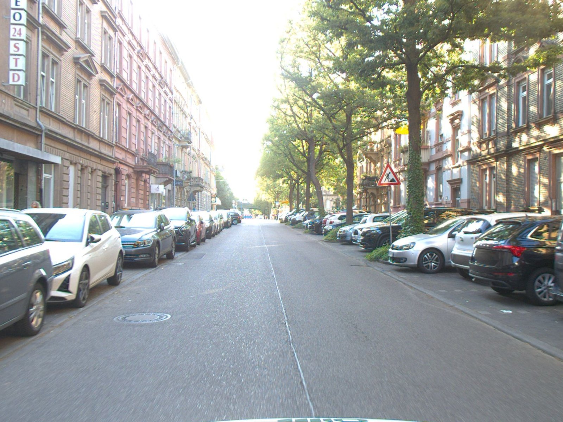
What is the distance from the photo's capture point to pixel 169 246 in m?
16.9

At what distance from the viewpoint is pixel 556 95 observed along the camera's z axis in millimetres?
22622

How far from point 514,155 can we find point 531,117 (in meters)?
2.15

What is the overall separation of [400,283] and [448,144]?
24.2 metres

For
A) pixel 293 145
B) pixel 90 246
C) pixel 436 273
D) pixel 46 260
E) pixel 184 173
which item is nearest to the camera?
pixel 46 260

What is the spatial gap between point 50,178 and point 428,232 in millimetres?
15264

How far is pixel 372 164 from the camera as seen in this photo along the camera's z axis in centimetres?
5856

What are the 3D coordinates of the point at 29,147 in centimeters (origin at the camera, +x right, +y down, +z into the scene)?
(-882, -211, 2006)

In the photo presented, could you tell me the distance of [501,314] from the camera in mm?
8637

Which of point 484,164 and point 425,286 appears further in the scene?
point 484,164

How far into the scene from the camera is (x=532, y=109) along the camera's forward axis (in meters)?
24.6

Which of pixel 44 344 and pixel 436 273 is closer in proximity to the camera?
pixel 44 344

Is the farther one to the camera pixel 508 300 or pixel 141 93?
pixel 141 93

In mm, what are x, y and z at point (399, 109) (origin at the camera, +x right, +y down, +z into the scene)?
(5199, -4260, 24933)

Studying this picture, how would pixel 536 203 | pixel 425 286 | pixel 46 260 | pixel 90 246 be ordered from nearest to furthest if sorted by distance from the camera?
pixel 46 260, pixel 90 246, pixel 425 286, pixel 536 203

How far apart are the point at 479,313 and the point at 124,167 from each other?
95.0 ft

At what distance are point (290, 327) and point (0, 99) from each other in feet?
47.7

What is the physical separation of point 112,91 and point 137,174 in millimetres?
8584

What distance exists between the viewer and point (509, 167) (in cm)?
2669

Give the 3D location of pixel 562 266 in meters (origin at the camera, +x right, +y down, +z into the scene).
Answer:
(4.08, 0.76, 8.16)

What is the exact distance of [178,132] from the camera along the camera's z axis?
57.7 metres

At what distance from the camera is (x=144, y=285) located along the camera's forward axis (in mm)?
11623

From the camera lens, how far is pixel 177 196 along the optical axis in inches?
2307
